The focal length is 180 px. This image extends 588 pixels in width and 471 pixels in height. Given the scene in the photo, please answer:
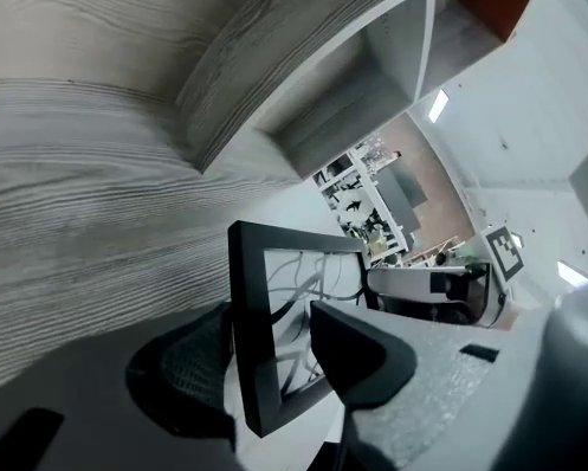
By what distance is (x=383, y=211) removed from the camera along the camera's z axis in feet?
7.225

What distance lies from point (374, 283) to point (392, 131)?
18.127 feet

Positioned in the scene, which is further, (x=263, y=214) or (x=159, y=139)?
(x=263, y=214)

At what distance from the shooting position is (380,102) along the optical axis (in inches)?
10.70

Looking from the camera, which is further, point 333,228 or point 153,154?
point 333,228

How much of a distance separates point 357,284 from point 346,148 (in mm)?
279

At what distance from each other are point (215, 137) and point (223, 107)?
0.096 ft

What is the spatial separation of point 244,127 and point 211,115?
0.045 m

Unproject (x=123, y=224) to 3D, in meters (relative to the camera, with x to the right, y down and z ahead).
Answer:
(-0.112, -0.005, 0.088)

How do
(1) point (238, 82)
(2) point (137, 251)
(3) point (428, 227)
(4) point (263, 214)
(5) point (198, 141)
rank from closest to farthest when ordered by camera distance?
(2) point (137, 251)
(1) point (238, 82)
(5) point (198, 141)
(4) point (263, 214)
(3) point (428, 227)

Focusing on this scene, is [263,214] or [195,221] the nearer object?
[195,221]

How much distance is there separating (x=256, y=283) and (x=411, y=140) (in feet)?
18.830

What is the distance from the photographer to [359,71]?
0.877 feet

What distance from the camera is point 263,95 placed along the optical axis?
0.111m

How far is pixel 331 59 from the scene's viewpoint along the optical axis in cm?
22.8

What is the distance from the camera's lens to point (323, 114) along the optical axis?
327 mm

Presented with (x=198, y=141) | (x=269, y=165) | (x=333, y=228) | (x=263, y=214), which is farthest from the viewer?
(x=333, y=228)

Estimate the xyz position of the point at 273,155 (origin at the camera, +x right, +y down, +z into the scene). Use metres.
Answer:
(-0.037, -0.154, 0.321)

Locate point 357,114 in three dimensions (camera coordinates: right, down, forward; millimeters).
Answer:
(131, -233, 297)

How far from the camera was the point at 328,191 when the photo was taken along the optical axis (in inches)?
118.69

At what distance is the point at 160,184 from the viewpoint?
12.0cm

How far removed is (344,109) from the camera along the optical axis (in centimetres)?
30.5

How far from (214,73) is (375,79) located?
0.311m
